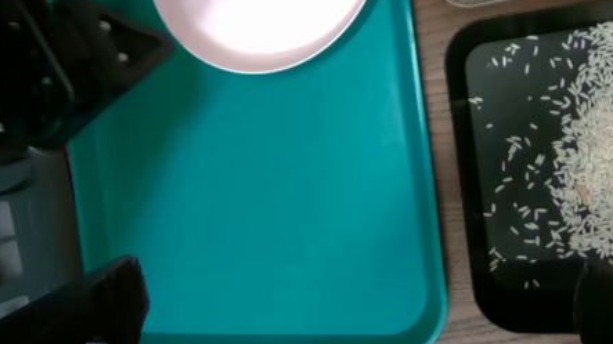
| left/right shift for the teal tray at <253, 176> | left by 8.3 centimetres |
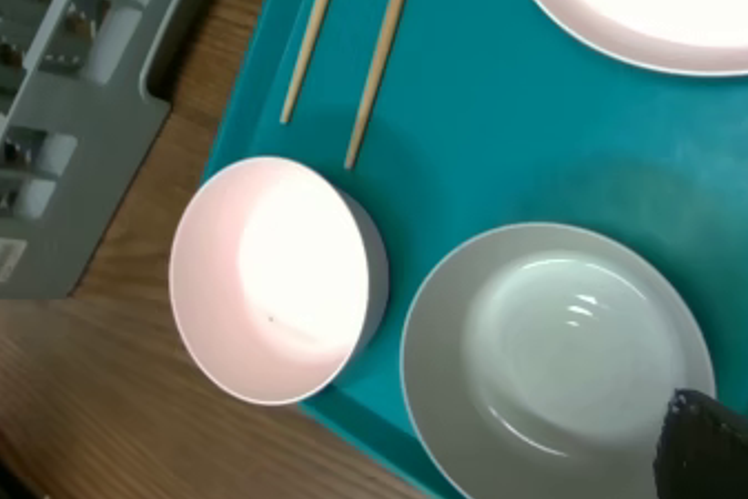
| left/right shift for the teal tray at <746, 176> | right by 17.6 centimetres |
